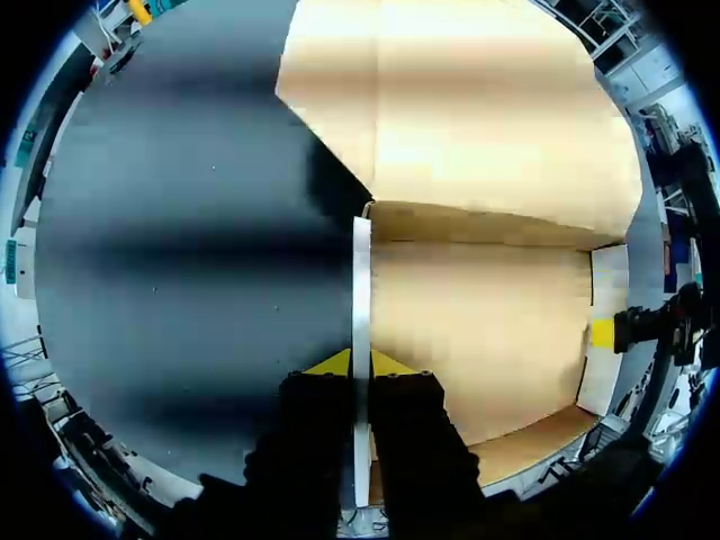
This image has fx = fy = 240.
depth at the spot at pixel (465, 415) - 11 centimeters
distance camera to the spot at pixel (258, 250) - 11 centimeters
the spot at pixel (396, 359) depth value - 11 centimeters
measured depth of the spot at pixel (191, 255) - 11 centimeters
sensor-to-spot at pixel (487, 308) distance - 12 centimeters
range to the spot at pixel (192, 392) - 10 centimeters
